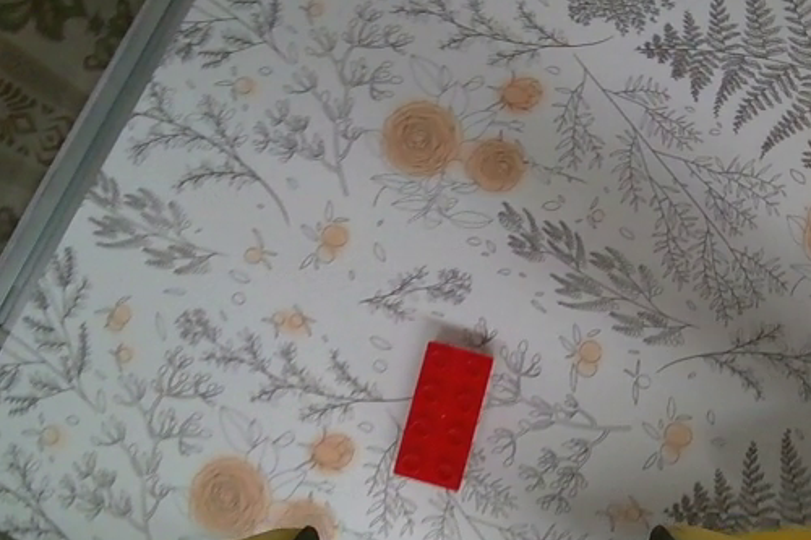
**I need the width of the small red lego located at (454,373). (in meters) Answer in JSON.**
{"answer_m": 0.030}

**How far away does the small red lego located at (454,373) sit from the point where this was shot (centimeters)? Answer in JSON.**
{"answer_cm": 29.0}

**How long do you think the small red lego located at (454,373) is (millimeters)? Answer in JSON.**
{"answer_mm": 63}

